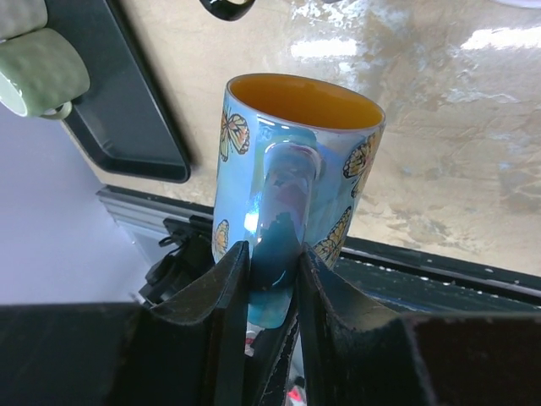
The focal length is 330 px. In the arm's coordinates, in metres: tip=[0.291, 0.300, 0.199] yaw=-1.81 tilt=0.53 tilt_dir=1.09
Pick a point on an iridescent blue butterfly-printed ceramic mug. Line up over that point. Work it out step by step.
Iridescent blue butterfly-printed ceramic mug: pixel (338, 194)
Going straight down, the gripper lands at: (390, 91)
Offset right in the image ≈ 0.016 m (as if seen from straight overhead; perspective puts the point's pixel left of the landing spot)
Offset up in the image ≈ 0.014 m (as if seen from straight overhead; perspective puts the point's pixel below the landing spot)
Image right, in the arm's axes = (cos(yaw), sin(yaw)) = (cos(-1.81), sin(-1.81)) = (-0.237, -0.972)
Image up, in the arm's axes = (-sin(yaw), cos(yaw)) = (0.972, -0.237)
Move = offset right × image right + offset up × image up = 0.016 × (-0.237, -0.972) + 0.014 × (0.972, -0.237) = (0.010, -0.019) m
Goal = tip + move = (0.291, 0.300) + (0.010, -0.019) = (0.301, 0.281) m
Length of the move = √(0.010² + (-0.019)²) = 0.021 m
Lined up already (within 0.02 m)? 0.021 ≥ 0.02, so no
